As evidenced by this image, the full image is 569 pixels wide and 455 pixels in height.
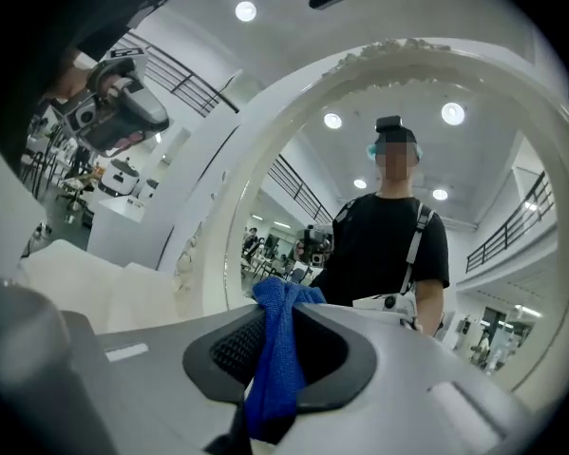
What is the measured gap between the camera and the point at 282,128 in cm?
31.5

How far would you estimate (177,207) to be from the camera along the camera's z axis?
97.3 centimetres

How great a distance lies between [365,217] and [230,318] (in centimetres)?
57.3

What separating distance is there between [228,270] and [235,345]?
0.547 feet

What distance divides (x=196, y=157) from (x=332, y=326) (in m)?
1.319

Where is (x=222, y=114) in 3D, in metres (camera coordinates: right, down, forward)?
(-0.520, -0.973, 0.993)

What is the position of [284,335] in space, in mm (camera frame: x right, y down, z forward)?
(0, 71, 80)

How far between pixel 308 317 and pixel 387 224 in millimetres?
507

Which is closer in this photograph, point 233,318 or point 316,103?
point 233,318

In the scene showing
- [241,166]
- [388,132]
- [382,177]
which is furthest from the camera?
[382,177]

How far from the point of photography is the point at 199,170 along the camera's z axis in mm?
1011

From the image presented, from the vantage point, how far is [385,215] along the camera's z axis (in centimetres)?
46.8

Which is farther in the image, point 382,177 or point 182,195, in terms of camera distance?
point 182,195

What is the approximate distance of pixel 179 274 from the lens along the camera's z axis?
25.0 centimetres

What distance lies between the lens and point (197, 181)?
1021 mm

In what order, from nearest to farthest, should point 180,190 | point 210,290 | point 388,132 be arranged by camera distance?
point 210,290 < point 388,132 < point 180,190

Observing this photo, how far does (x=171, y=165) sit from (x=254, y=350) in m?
1.296

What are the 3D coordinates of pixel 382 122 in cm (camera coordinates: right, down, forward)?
(36.4, -39.3, 41.0)

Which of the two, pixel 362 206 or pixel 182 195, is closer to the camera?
pixel 362 206

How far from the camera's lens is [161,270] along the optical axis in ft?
2.864

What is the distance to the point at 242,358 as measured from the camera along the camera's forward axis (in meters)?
0.065

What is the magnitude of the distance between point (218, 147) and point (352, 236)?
3.910 feet

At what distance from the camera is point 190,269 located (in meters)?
0.247
